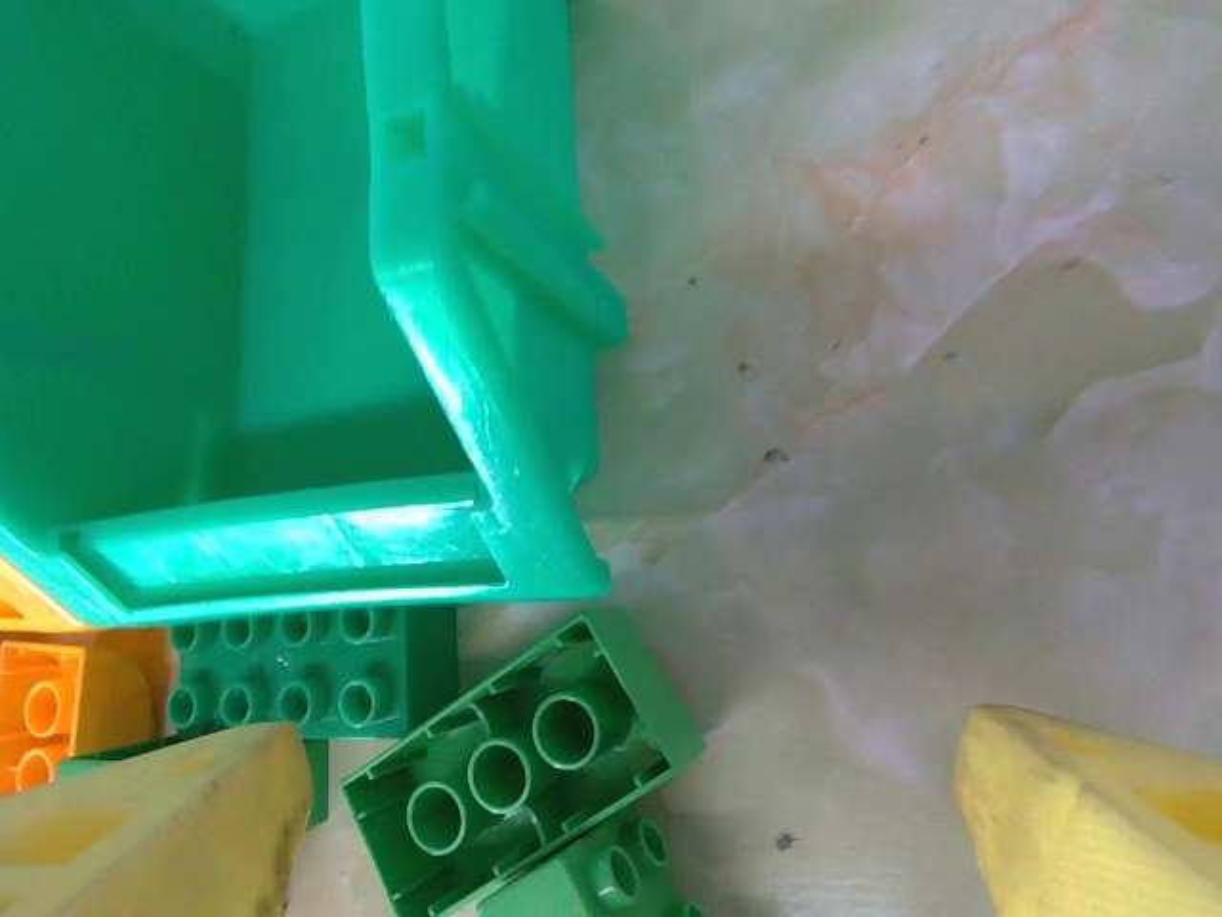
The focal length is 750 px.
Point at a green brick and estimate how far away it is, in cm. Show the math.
Position in the image: (579, 726)
Endpoints: (373, 857), (661, 673)
Size in pixels = √((661 − 373)² + (857 − 673)²) = 342 px
Real size ≈ 6.6 cm
Distance = focal length × real size / size in pixels = 750 × 6.6 / 342 = 14.5 cm
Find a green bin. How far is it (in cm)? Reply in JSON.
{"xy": [308, 310], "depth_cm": 19.2}
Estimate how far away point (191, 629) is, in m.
0.169
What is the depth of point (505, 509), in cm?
11.6
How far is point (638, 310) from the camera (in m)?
0.162
